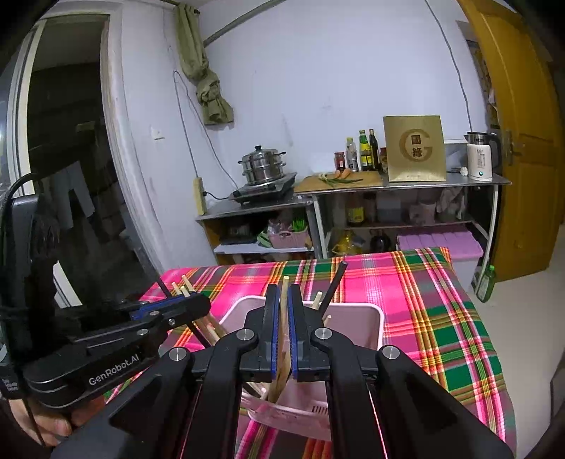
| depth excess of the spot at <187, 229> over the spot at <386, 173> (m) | 0.174 |
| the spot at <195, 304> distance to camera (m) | 0.148 |
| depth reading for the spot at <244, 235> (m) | 1.374 |
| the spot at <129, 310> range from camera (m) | 0.130 |
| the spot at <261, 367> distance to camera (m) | 0.064 |
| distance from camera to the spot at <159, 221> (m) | 1.051 |
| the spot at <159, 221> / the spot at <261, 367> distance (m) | 1.190 |
